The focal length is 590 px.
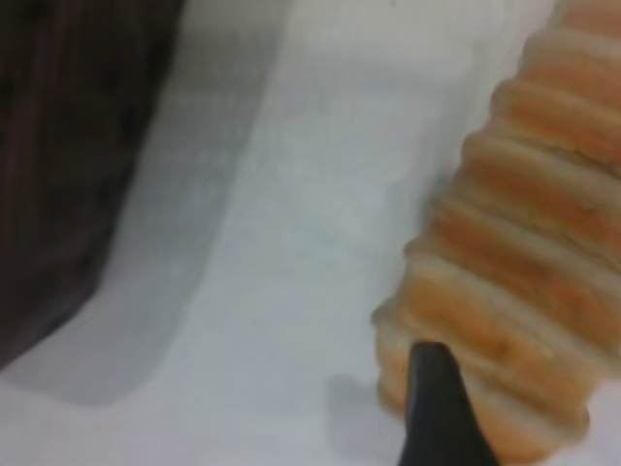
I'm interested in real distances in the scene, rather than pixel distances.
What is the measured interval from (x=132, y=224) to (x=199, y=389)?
0.203 feet

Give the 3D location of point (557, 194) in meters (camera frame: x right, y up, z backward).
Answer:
(0.059, 0.010, -0.138)

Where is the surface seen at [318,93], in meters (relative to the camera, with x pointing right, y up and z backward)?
(0.004, 0.049, -0.199)

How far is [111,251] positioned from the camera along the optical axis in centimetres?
20.9

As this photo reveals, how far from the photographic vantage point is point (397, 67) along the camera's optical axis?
0.637 feet

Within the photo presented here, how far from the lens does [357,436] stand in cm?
19.1

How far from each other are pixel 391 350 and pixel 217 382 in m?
0.07

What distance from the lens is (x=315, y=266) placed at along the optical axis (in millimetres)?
196

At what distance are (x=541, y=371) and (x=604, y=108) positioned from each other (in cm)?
6.2

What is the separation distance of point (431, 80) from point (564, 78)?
57 millimetres

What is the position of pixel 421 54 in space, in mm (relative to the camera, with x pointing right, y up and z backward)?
(38, 60, -193)

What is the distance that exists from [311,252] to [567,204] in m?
0.08

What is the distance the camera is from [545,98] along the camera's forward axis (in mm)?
141

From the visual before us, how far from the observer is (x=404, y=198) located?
192mm

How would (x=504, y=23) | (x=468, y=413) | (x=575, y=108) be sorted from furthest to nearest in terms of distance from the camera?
(x=504, y=23), (x=575, y=108), (x=468, y=413)

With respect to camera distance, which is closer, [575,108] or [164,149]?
[575,108]

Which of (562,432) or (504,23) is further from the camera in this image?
(504,23)

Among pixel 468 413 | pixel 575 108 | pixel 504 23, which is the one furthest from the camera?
pixel 504 23

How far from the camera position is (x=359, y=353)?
192 millimetres

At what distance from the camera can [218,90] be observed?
205 millimetres

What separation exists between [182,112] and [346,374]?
10.6 centimetres

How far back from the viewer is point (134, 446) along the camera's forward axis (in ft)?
0.67
